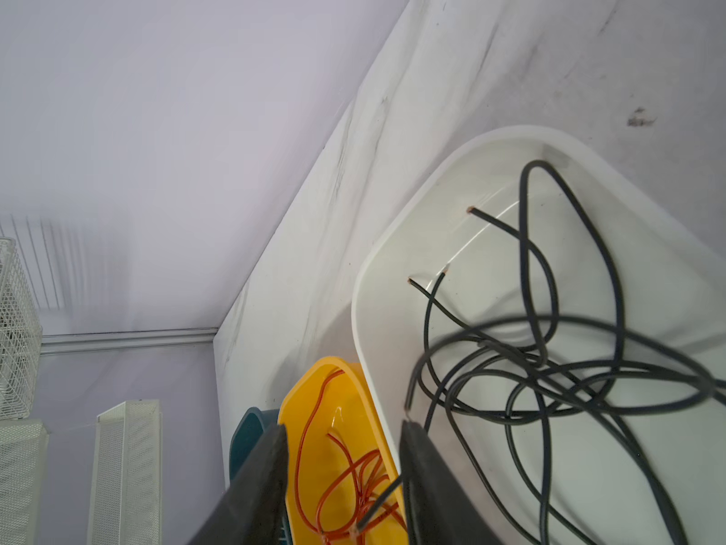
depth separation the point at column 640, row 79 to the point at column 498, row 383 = 4 cm.
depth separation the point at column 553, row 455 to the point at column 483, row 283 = 3 cm.
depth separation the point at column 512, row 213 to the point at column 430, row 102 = 6 cm.
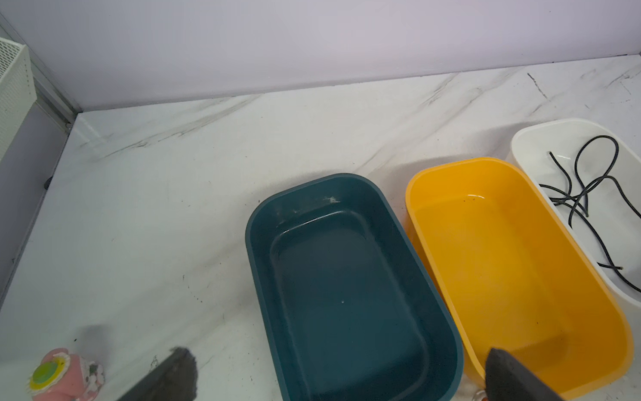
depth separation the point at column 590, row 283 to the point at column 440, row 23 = 22 cm.
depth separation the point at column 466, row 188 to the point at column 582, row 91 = 12 cm.
